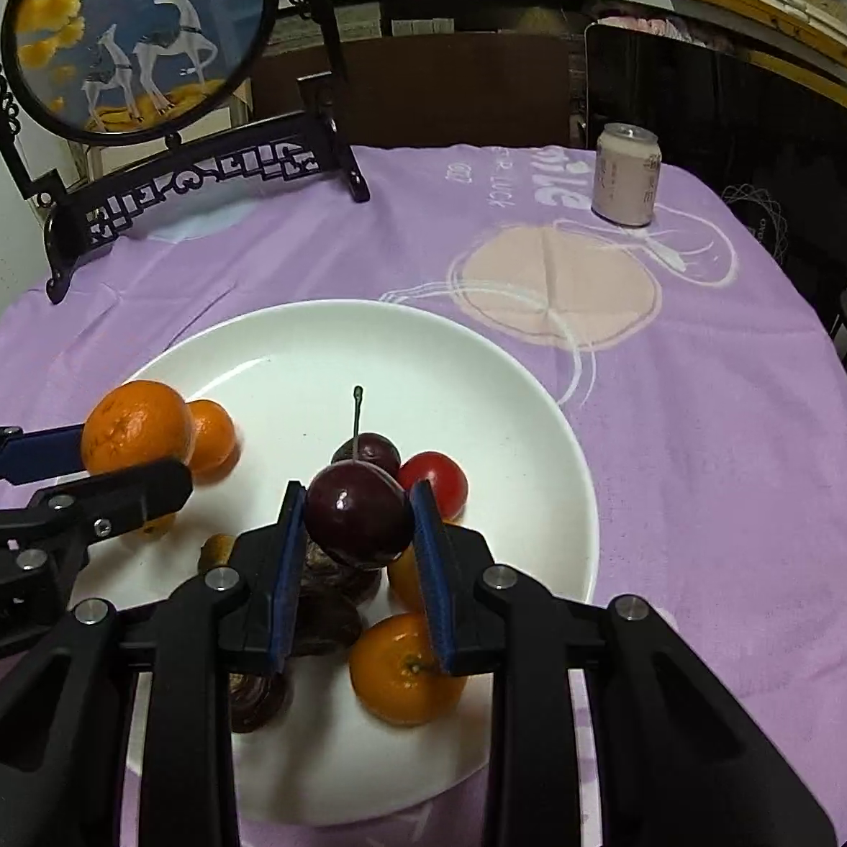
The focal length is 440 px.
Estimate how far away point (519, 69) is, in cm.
79.6
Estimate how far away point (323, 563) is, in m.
0.154
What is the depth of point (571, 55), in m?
0.732
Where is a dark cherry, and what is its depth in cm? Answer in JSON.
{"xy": [359, 512], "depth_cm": 10.1}
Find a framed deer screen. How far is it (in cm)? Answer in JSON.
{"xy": [137, 36], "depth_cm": 30.5}
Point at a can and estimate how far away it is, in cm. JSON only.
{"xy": [627, 175], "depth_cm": 31.0}
